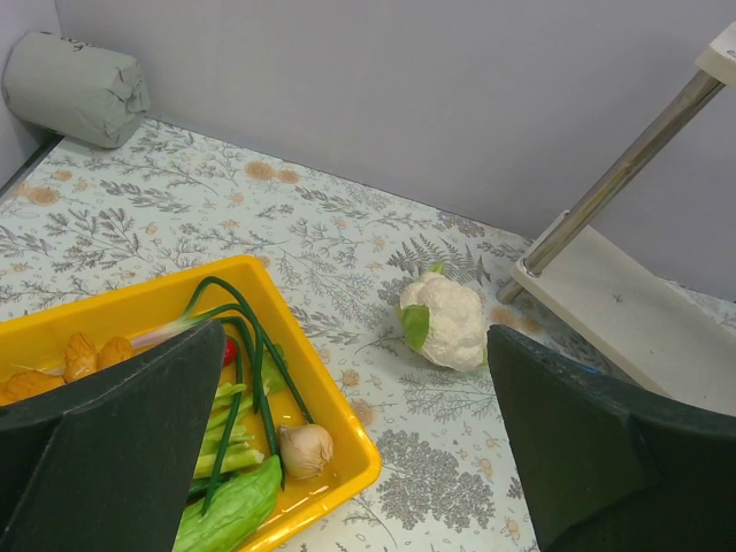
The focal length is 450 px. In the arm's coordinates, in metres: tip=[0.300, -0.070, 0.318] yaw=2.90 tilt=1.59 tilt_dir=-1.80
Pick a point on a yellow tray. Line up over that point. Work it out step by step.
Yellow tray: pixel (35, 339)
Going straight down, the gripper lands at: (245, 516)
Error right in the image ~ -0.188 m
Error up in the image ~ 0.112 m
Image right, in the arm's axes = (cos(yaw), sin(yaw)) = (cos(2.90), sin(2.90)) = (-0.971, 0.239)
Image up, in the arm's axes = (-sin(yaw), cos(yaw)) = (-0.239, -0.971)
Move = error right * image right + error up * image up = -0.188 * (-0.971, 0.239) + 0.112 * (-0.239, -0.971) = (0.156, -0.154) m
Goal = tip + move = (0.300, -0.070) + (0.156, -0.154) = (0.456, -0.224) m
Distance to move = sqrt(0.156**2 + (-0.154)**2) = 0.219 m
Lined up already (within 0.02 m)? 0.219 >= 0.02, so no
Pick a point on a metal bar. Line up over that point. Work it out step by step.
Metal bar: pixel (704, 86)
Going straight down, the gripper lands at: (245, 516)
Error right in the image ~ 0.288 m
Error up in the image ~ 0.285 m
Image right, in the arm's axes = (cos(yaw), sin(yaw)) = (cos(2.90), sin(2.90)) = (-0.971, 0.239)
Image up, in the arm's axes = (-sin(yaw), cos(yaw)) = (-0.239, -0.971)
Move = error right * image right + error up * image up = 0.288 * (-0.971, 0.239) + 0.285 * (-0.239, -0.971) = (-0.348, -0.208) m
Goal = tip + move = (0.300, -0.070) + (-0.348, -0.208) = (-0.048, -0.278) m
Distance to move = sqrt((-0.348)**2 + (-0.208)**2) = 0.405 m
Lined up already (within 0.02 m)? 0.405 >= 0.02, so no
